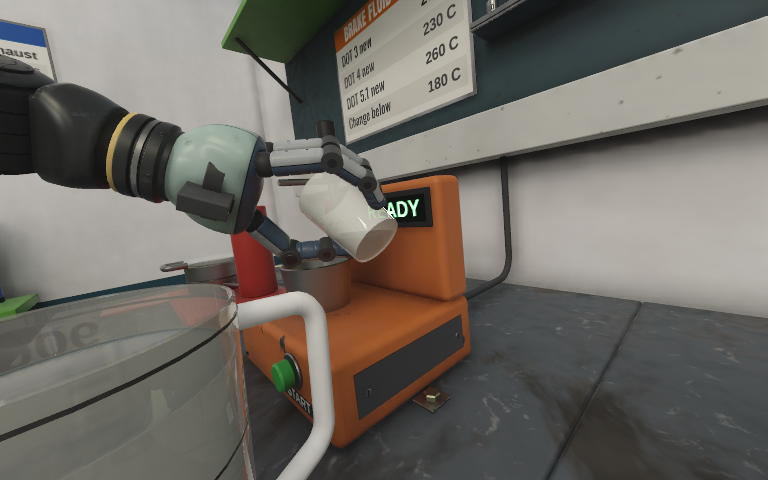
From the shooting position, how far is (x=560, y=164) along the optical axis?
1.574 feet

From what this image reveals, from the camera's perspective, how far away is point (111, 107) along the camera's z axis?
0.19m

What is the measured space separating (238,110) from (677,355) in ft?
4.96

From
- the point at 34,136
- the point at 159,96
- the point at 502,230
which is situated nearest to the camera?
the point at 34,136

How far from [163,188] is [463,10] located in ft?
1.95

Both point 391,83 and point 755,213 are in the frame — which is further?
point 391,83

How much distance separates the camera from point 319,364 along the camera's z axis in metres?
0.16

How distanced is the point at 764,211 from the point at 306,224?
1.14 meters

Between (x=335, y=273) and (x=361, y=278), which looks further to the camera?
(x=361, y=278)

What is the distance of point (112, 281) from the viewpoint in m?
1.02

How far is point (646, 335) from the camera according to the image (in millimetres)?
328

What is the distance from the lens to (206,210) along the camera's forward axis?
198 millimetres

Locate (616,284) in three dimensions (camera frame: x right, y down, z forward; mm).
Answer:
(359, 69, 449)

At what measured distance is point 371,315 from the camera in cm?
28.8

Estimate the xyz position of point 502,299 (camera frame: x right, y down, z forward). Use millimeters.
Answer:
(197, 99, 485)

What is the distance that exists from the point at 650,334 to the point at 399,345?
0.983 ft

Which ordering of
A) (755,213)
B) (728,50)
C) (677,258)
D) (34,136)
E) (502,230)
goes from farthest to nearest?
(502,230)
(677,258)
(755,213)
(728,50)
(34,136)

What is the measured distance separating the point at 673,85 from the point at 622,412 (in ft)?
1.20

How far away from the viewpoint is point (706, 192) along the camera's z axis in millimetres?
366

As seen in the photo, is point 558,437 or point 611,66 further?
point 611,66

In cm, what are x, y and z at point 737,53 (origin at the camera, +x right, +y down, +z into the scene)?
(36.6, -19.3, 30.1)

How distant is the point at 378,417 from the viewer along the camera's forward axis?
234 mm

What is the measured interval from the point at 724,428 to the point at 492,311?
251 mm
